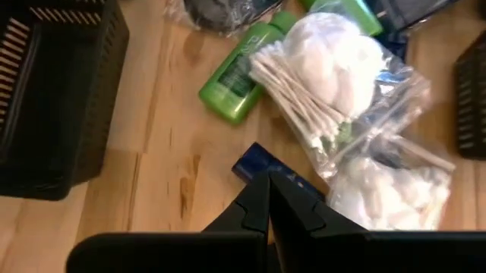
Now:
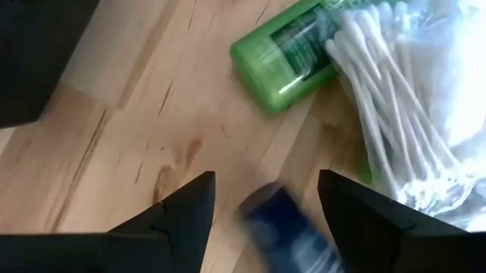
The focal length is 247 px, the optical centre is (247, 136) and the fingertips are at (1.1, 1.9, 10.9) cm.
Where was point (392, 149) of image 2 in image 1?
[303, 118]
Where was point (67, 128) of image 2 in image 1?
[118, 174]
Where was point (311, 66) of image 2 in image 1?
[247, 89]
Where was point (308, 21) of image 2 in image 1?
[236, 65]
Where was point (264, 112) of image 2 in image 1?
[231, 125]
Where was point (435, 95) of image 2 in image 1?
[311, 82]
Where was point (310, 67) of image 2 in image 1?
[247, 90]
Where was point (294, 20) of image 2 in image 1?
[228, 67]
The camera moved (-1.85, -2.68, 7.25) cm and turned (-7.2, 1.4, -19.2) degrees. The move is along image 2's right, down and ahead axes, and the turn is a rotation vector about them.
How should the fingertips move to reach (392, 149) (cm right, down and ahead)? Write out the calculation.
In image 1: (303, 118)
Lens distortion: small
Corrected for the turn = (303, 118) rotated by (7.2, -1.4, 19.2) degrees = (305, 106)
Shift in x = 305 - 392 = -87 px
Pixels from centre = 305 - 247 = 58 px
Depth = (focal length · move right - pixels from centre · move ahead) / shift = (247 · (-1.85) - 58 · 7.25) / (-87) = (-456.95 - 420.5) / (-87) = -877.45 / (-87) = 10.1 cm
Right of the camera = (x - centre x) · depth / focal length = (392 - 247) · 10.1 / 247 = 5.9 cm
Down from the camera = (y - centre y) · depth / focal length = (149 - 136) · 10.1 / 247 = 0.5 cm
From the fingertips = (right, down, depth) - fingertips = (5.9, 0.5, 10.1) - (1.1, 1.9, 10.9) = (4.8, -1.4, -0.8) cm
If I closed now, would that point be between the fingertips? maybe
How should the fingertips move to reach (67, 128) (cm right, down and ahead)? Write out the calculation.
In image 1: (118, 174)
Lens distortion: small
Corrected for the turn = (118, 174) rotated by (7.2, -1.4, 19.2) degrees = (110, 98)
Shift in x = 110 - 67 = 43 px
Pixels from centre = 110 - 247 = -137 px
Depth = (focal length · move right - pixels from centre · move ahead) / shift = (247 · (-1.85) - (-137) · 7.25) / 43 = (-456.95 - (-993.25)) / 43 = 536.3 / 43 = 12.5 cm
Right of the camera = (x - centre x) · depth / focal length = (67 - 247) · 12.5 / 247 = -9.1 cm
Down from the camera = (y - centre y) · depth / focal length = (128 - 136) · 12.5 / 247 = -0.4 cm
From the fingertips = (right, down, depth) - fingertips = (-9.1, -0.4, 12.5) - (1.1, 1.9, 10.9) = (-10.2, -2.3, 1.6) cm
If I closed now, would that point be between the fingertips? no
